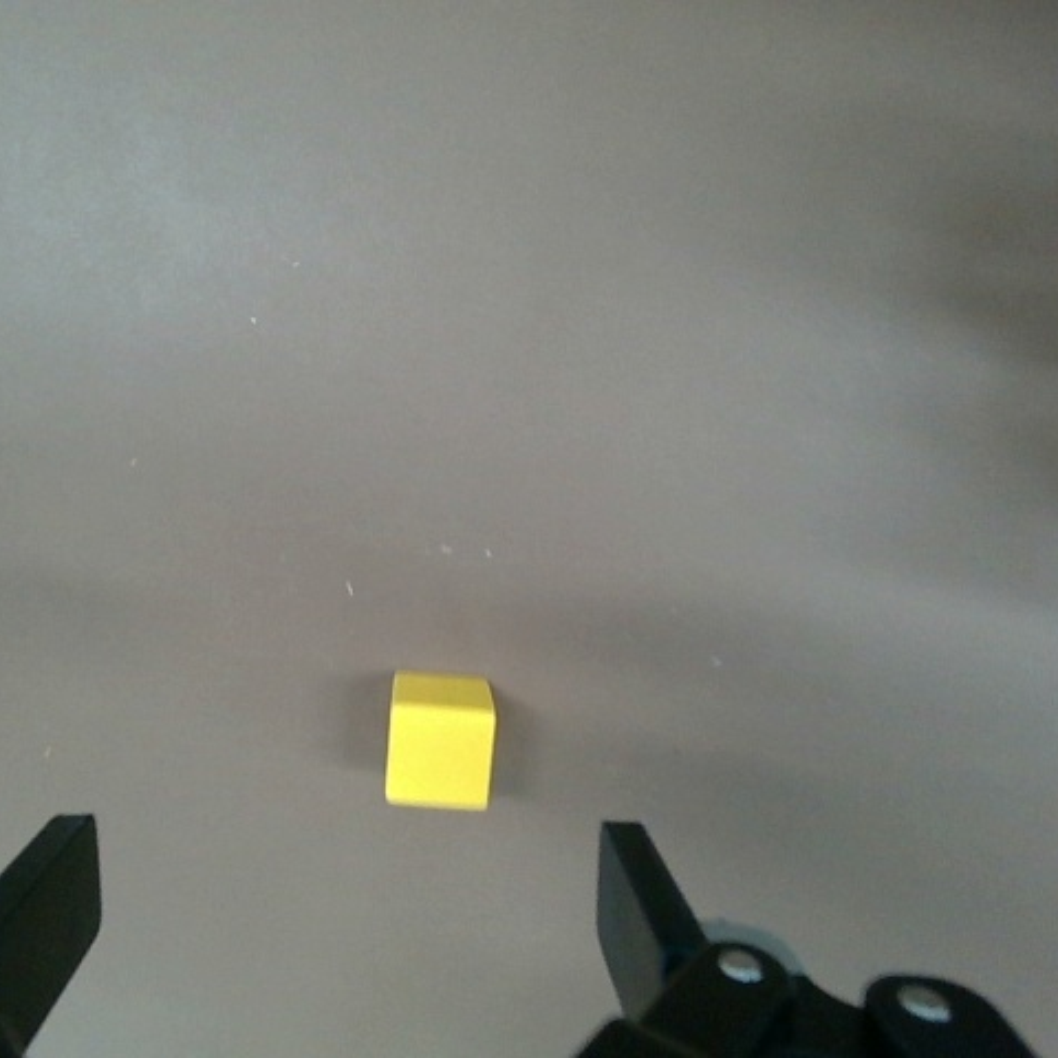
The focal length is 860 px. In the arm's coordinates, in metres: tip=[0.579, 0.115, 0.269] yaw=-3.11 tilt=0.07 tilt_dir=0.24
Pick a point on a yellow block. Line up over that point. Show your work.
Yellow block: at (444, 715)
Where the gripper would land: (422, 578)
Gap right in the image ≈ 0.012 m
Gap up in the image ≈ -0.057 m
Image right, in the arm's axes = (cos(yaw), sin(yaw)) = (cos(-3.11), sin(-3.11)) = (-1.000, -0.032)
Image up, in the arm's axes = (-sin(yaw), cos(yaw)) = (0.032, -1.000)
Move = gap right × image right + gap up × image up = 0.012 × (-1.000, -0.032) + (-0.057) × (0.032, -1.000) = (-0.014, 0.057) m
Target = tip + move = (0.579, 0.115) + (-0.014, 0.057) = (0.565, 0.172) m
Distance to move = √((-0.014)² + 0.057²) = 0.059 m
Lined up already (within 0.02 m)? 0.059 ≥ 0.02, so no
